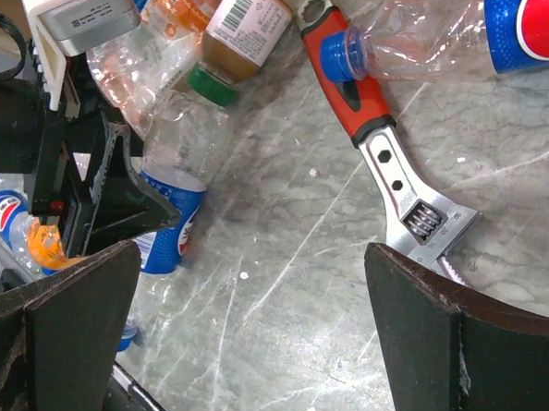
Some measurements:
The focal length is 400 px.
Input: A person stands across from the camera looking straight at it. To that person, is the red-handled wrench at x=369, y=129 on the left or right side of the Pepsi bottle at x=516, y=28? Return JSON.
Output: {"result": "right"}
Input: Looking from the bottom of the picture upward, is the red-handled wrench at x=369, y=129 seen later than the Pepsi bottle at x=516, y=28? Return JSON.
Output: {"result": "no"}
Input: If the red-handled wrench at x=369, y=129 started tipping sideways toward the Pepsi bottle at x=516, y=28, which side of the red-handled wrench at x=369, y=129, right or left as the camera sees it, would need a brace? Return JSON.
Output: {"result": "right"}
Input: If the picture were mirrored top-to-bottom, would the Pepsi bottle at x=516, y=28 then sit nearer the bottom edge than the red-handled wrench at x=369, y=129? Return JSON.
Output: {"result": "yes"}
